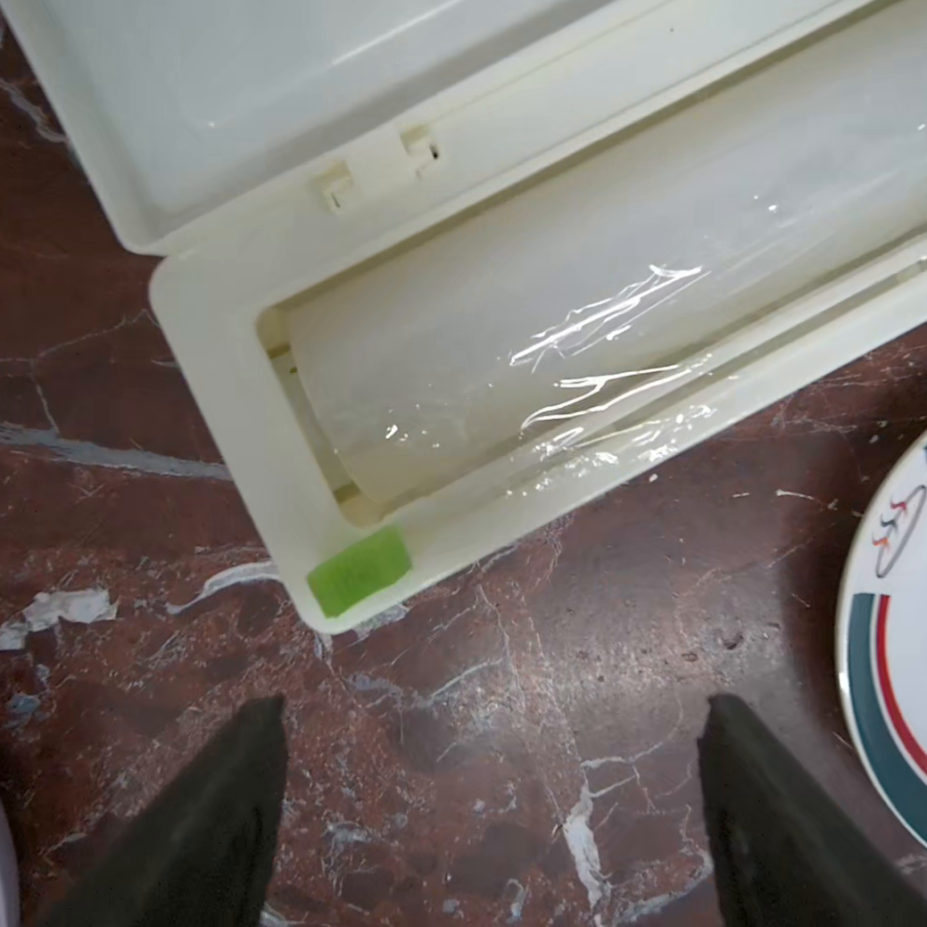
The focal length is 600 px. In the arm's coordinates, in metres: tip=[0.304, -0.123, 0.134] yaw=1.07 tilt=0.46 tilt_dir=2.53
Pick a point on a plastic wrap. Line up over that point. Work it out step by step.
Plastic wrap: at (563, 339)
Going straight down, the gripper lands at: (471, 530)
Offset right in the picture ≈ 0.021 m
Offset up in the picture ≈ 0.060 m
Picture right, in the arm's axes = (cos(yaw), sin(yaw)) = (cos(1.07), sin(1.07)) = (0.480, 0.877)
Picture up, in the arm's axes = (-sin(yaw), cos(yaw)) = (-0.877, 0.480)
Move = offset right · picture right + offset up · picture up = 0.021 · (0.480, 0.877) + 0.060 · (-0.877, 0.480) = (-0.043, 0.047) m
Goal = tip + move = (0.304, -0.123) + (-0.043, 0.047) = (0.261, -0.076) m
Length of the move = √((-0.043)² + 0.047²) = 0.064 m
Lined up already (within 0.02 m)? 0.064 ≥ 0.02, so no
